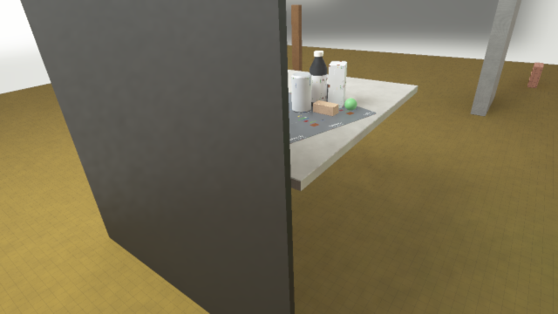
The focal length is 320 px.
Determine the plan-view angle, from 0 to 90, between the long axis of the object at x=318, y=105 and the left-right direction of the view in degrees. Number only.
39

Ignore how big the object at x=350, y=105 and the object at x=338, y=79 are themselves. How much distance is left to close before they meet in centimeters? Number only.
1.2

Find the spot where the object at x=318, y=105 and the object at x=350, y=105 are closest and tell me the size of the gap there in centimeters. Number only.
3.0

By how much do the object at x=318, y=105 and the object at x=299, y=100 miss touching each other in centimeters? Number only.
1.1

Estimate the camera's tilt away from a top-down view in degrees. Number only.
62

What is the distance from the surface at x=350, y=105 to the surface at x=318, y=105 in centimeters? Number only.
10.3

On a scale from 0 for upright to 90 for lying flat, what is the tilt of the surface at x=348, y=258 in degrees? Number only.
90

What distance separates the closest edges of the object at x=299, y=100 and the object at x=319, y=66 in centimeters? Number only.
1.9

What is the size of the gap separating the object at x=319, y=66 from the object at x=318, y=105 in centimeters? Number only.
2.0

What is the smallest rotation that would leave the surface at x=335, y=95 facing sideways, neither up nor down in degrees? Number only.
0

